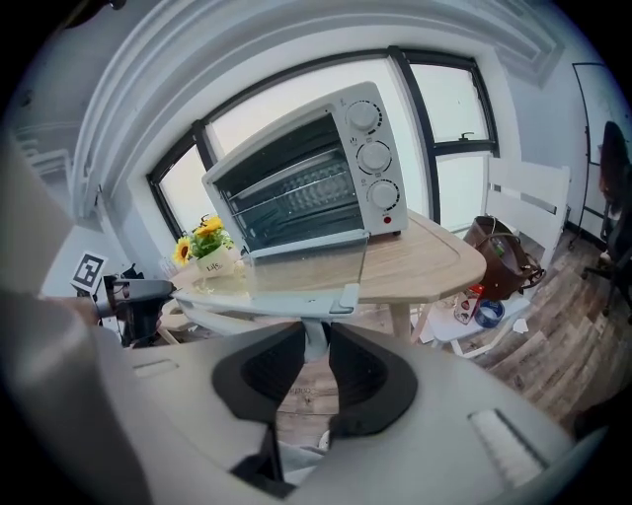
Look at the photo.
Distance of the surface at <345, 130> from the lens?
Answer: approximately 0.188 m
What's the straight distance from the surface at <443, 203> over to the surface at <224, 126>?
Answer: approximately 1.995 m
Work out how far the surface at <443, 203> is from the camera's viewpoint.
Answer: approximately 1.059 m
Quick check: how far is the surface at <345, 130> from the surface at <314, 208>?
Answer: approximately 0.160 m
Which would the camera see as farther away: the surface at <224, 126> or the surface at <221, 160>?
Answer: the surface at <224, 126>
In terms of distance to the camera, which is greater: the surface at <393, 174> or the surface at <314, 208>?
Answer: the surface at <314, 208>
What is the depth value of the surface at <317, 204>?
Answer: approximately 0.301 m
